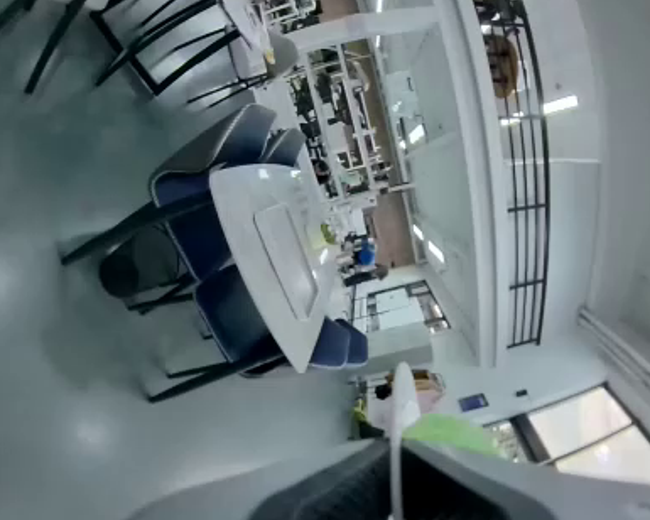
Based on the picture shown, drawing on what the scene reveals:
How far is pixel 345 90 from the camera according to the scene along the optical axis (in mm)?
3178

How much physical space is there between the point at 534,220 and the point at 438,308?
125.71 inches

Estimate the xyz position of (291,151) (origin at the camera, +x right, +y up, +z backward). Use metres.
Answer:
(-0.193, 0.591, -1.397)

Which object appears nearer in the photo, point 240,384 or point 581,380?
point 240,384

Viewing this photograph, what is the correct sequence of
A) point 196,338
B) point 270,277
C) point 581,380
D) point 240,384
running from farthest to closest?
point 581,380, point 240,384, point 196,338, point 270,277

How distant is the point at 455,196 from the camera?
13.106ft

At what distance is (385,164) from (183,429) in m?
3.50

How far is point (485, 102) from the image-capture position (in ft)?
8.64

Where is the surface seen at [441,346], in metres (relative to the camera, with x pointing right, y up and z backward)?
(2.443, -1.807, -4.738)

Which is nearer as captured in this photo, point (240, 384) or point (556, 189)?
point (240, 384)

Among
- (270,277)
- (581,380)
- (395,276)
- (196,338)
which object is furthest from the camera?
(395,276)

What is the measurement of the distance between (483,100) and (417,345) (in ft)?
13.81

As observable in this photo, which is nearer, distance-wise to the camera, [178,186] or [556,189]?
[178,186]

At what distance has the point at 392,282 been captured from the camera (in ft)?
23.08

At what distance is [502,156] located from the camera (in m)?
2.80

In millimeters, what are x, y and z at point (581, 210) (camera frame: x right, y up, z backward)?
(4145, 1098, -2961)

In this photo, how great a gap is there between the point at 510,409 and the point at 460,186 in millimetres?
3763

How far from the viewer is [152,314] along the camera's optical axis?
1148 mm

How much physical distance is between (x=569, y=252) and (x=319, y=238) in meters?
4.57

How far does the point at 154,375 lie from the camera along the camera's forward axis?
101.8 cm

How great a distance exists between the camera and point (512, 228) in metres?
3.28

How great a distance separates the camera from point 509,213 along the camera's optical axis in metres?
3.22

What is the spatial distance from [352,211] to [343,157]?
8.499ft
